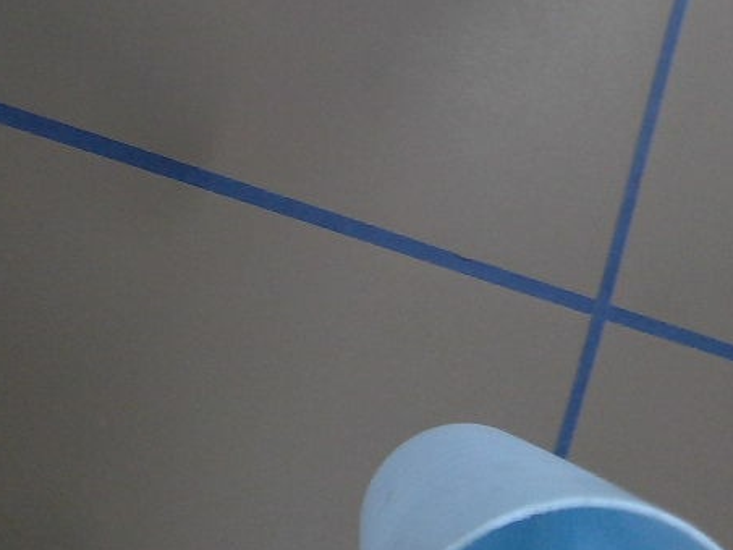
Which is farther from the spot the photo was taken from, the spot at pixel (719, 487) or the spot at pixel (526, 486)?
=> spot at pixel (719, 487)
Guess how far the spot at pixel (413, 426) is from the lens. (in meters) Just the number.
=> 0.434
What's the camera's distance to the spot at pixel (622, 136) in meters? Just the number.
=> 0.470
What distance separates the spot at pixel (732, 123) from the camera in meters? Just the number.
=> 0.494
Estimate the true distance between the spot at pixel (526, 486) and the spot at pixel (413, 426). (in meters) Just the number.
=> 0.255
